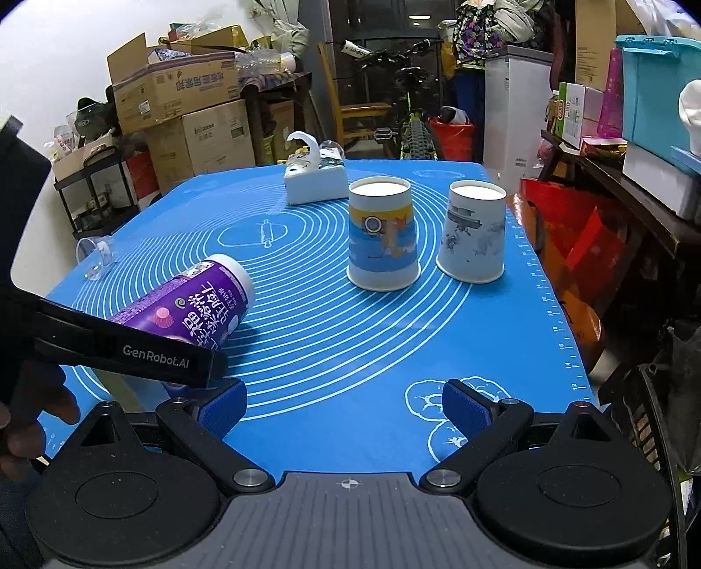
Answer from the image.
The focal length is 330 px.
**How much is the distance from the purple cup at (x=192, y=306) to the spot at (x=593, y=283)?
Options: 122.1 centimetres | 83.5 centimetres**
83.5 centimetres

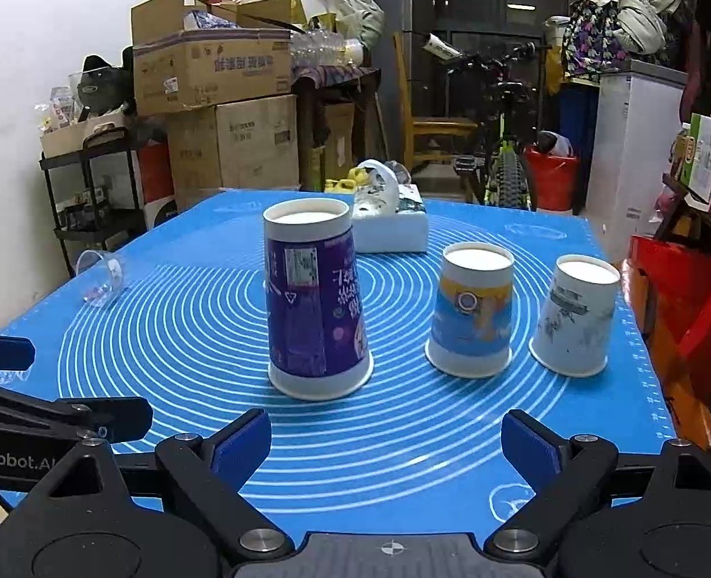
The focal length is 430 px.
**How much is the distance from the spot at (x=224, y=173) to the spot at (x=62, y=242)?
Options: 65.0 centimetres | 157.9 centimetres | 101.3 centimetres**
65.0 centimetres

